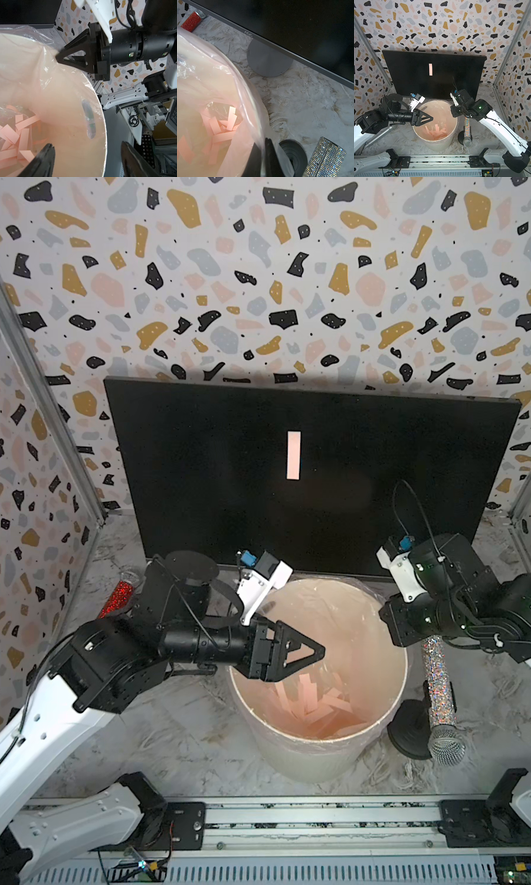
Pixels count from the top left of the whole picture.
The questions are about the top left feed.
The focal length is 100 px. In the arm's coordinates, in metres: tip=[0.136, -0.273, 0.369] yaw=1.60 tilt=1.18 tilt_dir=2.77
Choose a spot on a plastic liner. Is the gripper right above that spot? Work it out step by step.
Plastic liner: at (42, 42)
Where the gripper would land: (16, 154)
Error right in the image ≈ -0.058 m, ignoring height (the point only appears right of the landing spot because of the viewpoint)
Error up in the image ≈ 0.141 m
Image right, in the arm's axes = (cos(yaw), sin(yaw)) = (cos(1.60), sin(1.60)) = (-0.029, 1.000)
Image up, in the arm's axes = (-sin(yaw), cos(yaw)) = (-1.000, -0.029)
Move = error right × image right + error up × image up = -0.058 × (-0.029, 1.000) + 0.141 × (-1.000, -0.029) = (-0.139, -0.062) m
Goal = tip + move = (0.136, -0.273) + (-0.139, -0.062) = (-0.003, -0.335) m
Length of the move = √((-0.139)² + (-0.062)²) = 0.152 m
Lined up (within 0.02 m)? 0.152 ≥ 0.02, so no
